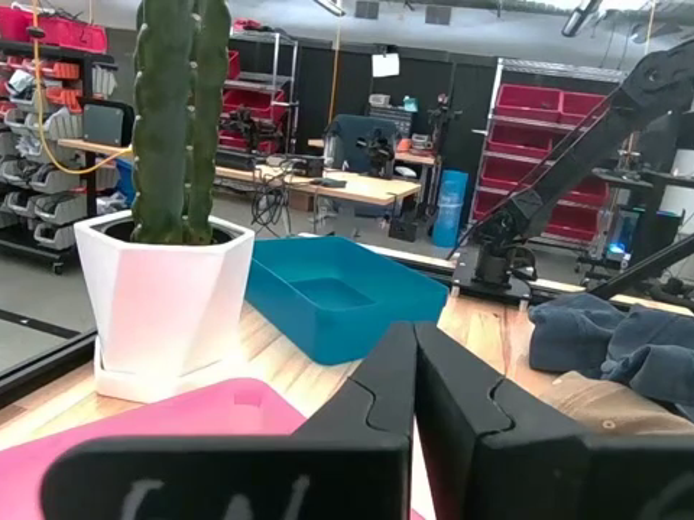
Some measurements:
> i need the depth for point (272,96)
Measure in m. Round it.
About 4.9 m
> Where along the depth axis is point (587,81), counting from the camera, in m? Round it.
About 4.4 m
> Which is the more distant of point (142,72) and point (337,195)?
Point (337,195)
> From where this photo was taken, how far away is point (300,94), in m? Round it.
About 4.9 m
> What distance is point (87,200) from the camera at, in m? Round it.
About 3.1 m
